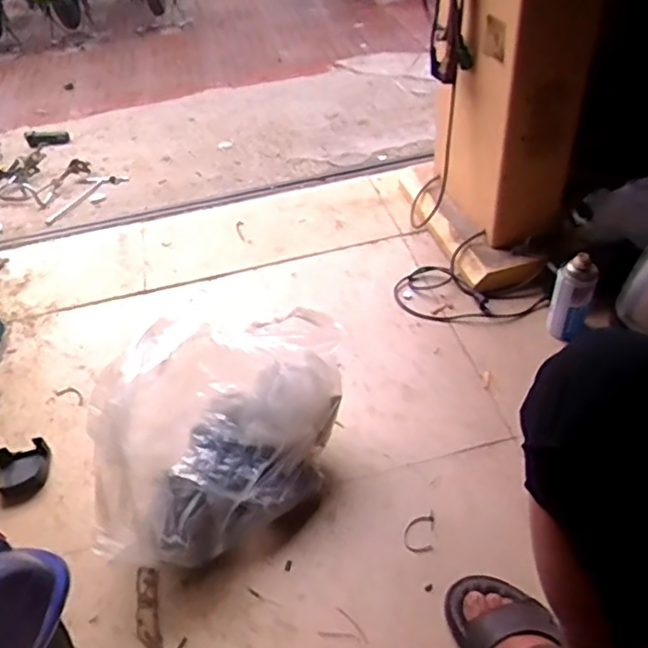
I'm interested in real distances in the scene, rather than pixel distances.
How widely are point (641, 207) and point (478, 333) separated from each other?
366mm

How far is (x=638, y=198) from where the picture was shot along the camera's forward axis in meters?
1.116

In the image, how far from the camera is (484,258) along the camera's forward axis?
1.245 metres

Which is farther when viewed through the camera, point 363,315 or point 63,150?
point 63,150

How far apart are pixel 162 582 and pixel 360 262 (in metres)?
0.747

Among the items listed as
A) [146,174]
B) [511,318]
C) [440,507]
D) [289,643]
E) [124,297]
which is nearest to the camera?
[289,643]

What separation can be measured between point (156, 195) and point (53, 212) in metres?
0.282

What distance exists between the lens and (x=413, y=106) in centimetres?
202.7

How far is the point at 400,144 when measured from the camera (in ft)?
5.758

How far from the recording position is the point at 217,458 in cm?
85.8

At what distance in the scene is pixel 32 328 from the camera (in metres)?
1.297

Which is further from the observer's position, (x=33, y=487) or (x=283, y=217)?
(x=283, y=217)

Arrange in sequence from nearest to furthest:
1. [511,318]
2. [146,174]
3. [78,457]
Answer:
[78,457], [511,318], [146,174]

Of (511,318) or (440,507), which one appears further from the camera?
(511,318)

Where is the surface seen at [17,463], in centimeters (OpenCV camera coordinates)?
(-51.6, 23.5, 102.8)

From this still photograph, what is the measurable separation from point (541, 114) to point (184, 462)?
0.835 meters

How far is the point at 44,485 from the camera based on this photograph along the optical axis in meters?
1.009

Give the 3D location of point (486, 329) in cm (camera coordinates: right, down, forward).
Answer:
(31.4, 1.0, 117.8)

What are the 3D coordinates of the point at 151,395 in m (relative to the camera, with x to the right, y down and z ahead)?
(-0.256, 0.106, 0.908)

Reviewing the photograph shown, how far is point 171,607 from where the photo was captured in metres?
0.849

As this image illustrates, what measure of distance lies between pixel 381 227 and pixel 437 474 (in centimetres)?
66.7

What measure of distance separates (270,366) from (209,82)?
1.980 metres

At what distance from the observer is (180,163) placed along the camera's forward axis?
183.7cm
